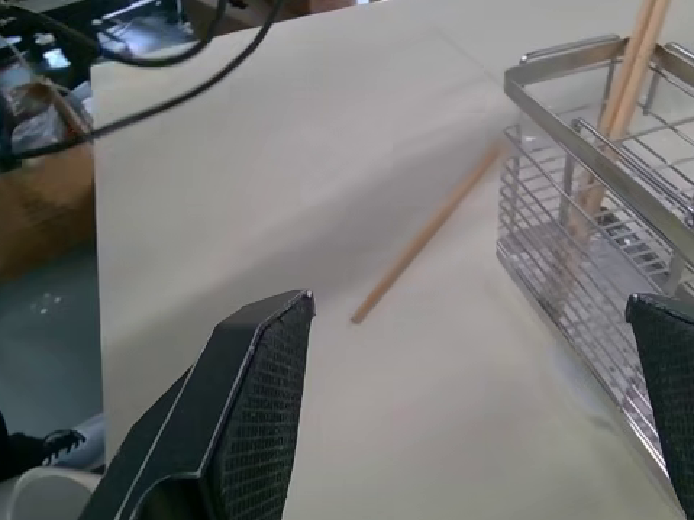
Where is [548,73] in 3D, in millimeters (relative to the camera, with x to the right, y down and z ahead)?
(104, -97, 290)

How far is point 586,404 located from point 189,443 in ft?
0.921

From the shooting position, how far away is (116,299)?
1.334ft

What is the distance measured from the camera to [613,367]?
286 mm

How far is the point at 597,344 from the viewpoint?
292mm

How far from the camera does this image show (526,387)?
1.008 feet

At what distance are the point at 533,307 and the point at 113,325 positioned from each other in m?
0.275

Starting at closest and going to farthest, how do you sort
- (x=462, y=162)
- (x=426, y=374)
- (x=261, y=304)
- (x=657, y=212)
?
(x=261, y=304)
(x=657, y=212)
(x=426, y=374)
(x=462, y=162)

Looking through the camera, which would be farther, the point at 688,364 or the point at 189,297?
the point at 189,297

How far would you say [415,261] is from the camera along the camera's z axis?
392 mm

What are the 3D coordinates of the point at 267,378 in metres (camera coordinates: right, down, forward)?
(-0.010, 0.016, 0.076)

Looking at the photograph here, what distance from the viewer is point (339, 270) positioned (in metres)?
0.395

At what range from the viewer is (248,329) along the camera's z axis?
7.9 cm

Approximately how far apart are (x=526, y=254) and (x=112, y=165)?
14.79 inches

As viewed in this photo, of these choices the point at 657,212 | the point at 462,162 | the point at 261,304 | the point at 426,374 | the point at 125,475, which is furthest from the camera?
the point at 462,162

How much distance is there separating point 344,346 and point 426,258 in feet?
0.296

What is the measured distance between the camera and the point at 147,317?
389 mm

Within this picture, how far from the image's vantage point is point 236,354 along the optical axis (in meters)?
0.073

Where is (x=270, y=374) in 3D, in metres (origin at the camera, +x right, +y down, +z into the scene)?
(-0.010, 0.015, 0.077)

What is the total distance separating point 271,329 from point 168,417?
20 millimetres

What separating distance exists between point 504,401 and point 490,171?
213mm

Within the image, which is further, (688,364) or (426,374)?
(426,374)
